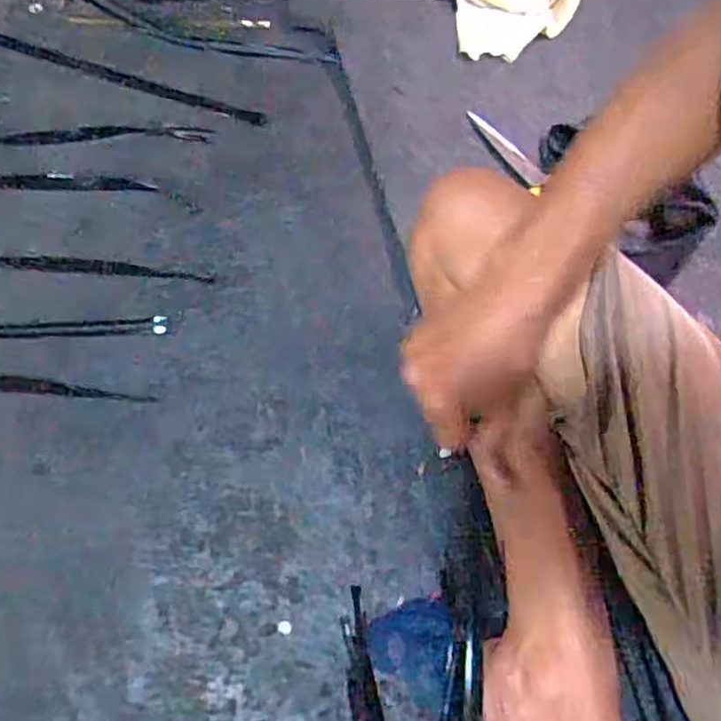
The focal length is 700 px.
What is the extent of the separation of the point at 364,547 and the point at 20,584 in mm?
296

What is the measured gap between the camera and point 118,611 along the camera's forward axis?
640mm

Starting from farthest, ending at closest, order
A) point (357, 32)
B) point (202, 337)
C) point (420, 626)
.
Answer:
point (357, 32)
point (202, 337)
point (420, 626)

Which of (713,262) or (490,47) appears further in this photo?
(490,47)

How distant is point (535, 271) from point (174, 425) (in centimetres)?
41.3

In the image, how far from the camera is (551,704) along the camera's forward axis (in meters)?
0.501

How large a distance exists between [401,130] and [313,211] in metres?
0.142

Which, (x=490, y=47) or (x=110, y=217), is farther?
(x=490, y=47)

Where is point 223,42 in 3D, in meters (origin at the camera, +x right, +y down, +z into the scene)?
(-0.172, -0.399, 0.840)

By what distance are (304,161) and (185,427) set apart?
31.6 centimetres

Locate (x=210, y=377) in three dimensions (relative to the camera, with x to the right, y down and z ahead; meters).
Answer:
(-0.151, 0.014, 0.730)

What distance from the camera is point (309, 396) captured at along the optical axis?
0.733 metres

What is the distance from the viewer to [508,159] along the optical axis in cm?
78.6

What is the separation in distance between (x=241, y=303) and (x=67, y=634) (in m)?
0.332

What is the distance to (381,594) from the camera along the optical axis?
65.9 cm

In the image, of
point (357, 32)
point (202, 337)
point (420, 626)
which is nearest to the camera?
point (420, 626)

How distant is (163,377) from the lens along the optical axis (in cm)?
72.3

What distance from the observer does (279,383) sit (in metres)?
0.736

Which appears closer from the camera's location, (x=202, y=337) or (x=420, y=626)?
(x=420, y=626)

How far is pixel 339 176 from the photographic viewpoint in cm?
77.9

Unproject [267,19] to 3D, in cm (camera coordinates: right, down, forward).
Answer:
(-11.8, -43.1, 83.9)

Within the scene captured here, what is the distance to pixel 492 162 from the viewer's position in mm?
782

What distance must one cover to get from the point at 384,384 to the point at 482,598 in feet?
0.721
